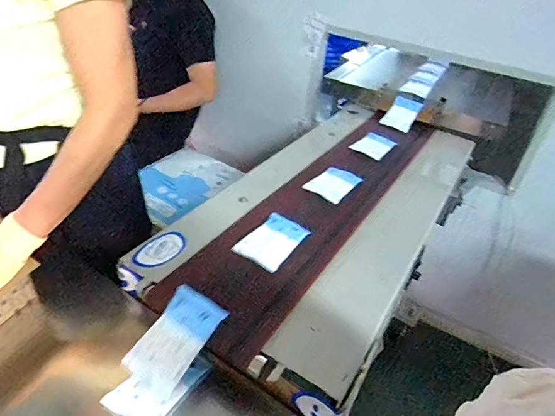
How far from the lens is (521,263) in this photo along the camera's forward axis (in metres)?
1.41

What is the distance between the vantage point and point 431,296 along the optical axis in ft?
5.25

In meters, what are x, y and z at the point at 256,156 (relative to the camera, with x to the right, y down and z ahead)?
(-0.089, -0.218, 1.627)

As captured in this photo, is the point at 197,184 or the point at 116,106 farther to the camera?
the point at 197,184

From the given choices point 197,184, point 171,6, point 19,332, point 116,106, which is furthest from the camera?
point 171,6

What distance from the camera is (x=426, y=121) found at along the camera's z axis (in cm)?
125.0

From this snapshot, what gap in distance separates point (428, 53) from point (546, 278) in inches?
36.22

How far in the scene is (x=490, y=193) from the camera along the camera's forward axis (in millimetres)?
1291

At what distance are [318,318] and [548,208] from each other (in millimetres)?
1058

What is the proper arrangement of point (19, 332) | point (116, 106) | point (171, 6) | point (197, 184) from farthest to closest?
point (171, 6), point (197, 184), point (19, 332), point (116, 106)

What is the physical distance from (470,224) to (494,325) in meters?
0.51

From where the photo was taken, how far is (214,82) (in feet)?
4.66

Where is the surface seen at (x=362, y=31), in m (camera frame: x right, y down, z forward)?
(0.273, -0.571, 1.248)

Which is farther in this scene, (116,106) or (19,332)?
(19,332)

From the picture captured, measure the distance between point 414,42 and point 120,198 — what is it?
952 mm

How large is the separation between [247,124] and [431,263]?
0.91m

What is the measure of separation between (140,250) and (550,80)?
1.19 metres

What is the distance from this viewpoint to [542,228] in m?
1.29

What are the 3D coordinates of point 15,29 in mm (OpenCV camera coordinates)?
(-369, -252, 544)

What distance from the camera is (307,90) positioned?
4.530 feet

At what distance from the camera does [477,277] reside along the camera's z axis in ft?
4.91

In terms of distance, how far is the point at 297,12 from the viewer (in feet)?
4.28

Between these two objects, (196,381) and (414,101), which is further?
(414,101)
